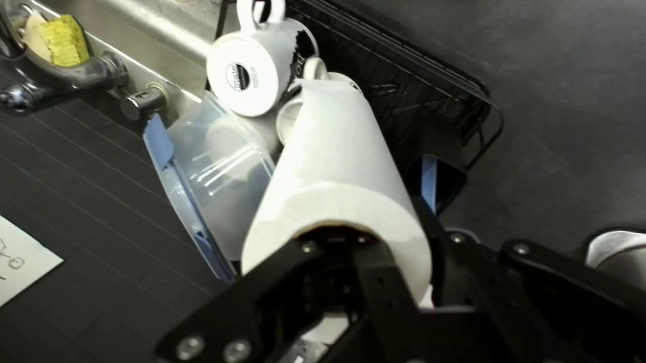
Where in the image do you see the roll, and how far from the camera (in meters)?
(338,147), 0.153 meters

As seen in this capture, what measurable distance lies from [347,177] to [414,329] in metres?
0.061

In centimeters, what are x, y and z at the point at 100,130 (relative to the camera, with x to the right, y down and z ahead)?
(-42.6, -9.9, 70.9)

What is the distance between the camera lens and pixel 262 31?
0.373m

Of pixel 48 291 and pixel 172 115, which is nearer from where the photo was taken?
pixel 48 291

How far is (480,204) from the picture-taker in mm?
513

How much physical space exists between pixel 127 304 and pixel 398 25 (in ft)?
1.640

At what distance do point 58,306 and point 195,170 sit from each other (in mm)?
290

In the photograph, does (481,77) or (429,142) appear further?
(481,77)

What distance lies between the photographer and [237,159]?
36.6 cm

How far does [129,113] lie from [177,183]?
0.349 m

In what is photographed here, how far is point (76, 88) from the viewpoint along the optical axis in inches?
23.26

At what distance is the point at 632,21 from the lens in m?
0.358

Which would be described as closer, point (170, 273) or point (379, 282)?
point (379, 282)

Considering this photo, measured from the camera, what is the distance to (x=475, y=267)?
10.3 cm

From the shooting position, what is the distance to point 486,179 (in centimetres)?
49.2

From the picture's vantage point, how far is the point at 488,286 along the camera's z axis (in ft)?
0.310

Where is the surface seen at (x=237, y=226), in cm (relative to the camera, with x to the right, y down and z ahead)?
(-8.6, 4.5, 37.3)
